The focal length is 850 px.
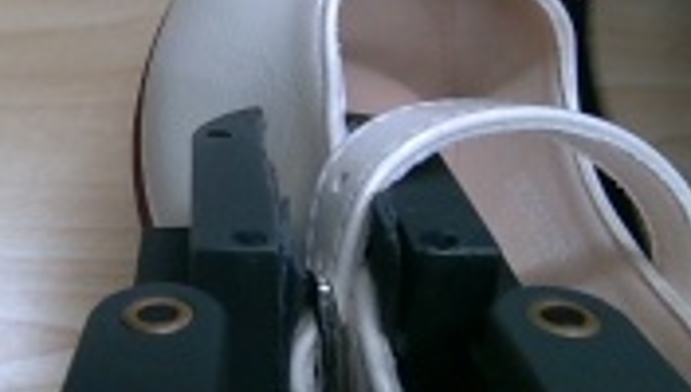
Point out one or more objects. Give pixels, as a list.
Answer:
- sandal [272,37]

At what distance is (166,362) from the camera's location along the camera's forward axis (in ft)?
0.22

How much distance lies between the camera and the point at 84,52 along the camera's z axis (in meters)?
0.20

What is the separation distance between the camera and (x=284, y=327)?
8.6 centimetres

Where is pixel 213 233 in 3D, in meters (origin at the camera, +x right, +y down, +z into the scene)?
(-0.013, 0.004, 0.085)

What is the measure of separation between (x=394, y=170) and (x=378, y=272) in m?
0.01

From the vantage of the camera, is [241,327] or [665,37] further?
[665,37]

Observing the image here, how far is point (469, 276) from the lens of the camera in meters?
0.08

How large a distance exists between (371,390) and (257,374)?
0.038 ft

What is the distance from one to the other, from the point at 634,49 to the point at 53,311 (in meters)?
0.20

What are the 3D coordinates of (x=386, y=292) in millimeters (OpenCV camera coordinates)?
(4, 10, 90)

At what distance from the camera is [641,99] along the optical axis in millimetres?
280

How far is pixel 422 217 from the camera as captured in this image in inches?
3.56

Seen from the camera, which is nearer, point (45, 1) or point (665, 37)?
point (45, 1)

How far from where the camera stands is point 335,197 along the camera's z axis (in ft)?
0.33

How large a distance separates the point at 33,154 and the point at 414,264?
132mm

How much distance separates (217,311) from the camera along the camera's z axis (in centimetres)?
7.5
